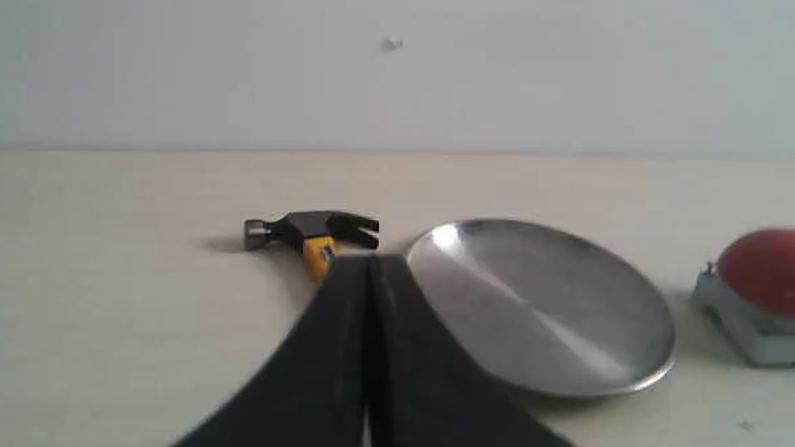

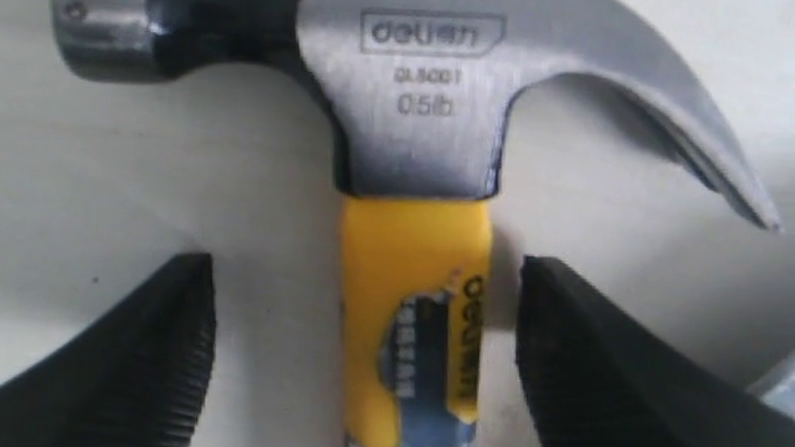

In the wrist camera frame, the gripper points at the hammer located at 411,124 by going up.
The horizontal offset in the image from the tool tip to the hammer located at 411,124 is 0.005 meters right.
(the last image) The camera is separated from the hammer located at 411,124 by 0.094 meters.
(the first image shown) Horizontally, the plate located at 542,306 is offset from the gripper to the right.
